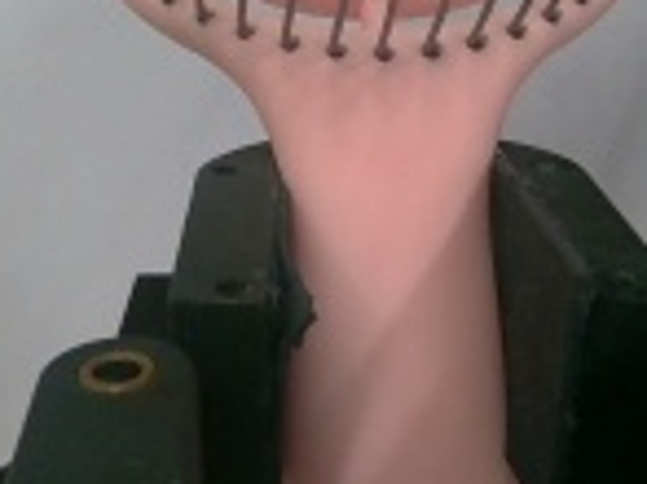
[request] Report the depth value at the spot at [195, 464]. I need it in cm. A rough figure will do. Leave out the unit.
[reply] 6
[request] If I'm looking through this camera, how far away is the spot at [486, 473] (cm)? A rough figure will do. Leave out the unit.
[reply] 9
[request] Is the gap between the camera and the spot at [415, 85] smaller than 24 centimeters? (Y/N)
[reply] Y
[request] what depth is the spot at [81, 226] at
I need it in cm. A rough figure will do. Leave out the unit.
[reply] 22
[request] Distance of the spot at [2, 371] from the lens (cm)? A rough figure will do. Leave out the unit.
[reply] 20
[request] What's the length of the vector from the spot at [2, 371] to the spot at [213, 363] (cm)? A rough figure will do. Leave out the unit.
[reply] 14
